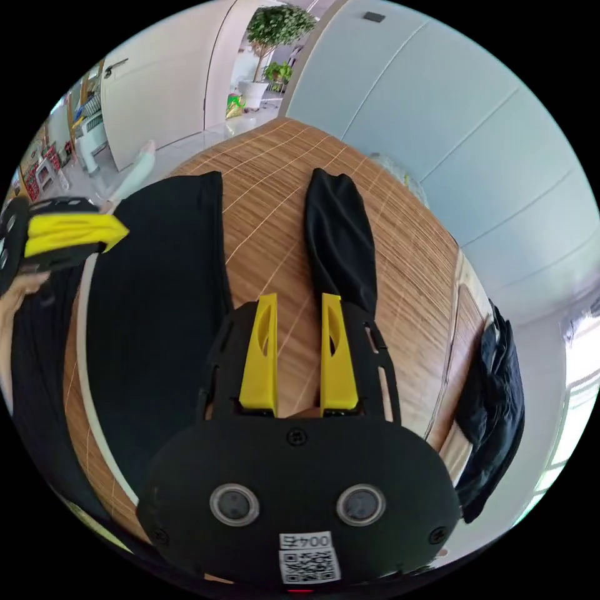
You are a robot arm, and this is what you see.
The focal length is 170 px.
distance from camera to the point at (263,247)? 10.2 inches
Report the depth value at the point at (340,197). 13.0 inches
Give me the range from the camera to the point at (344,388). 2.5 inches
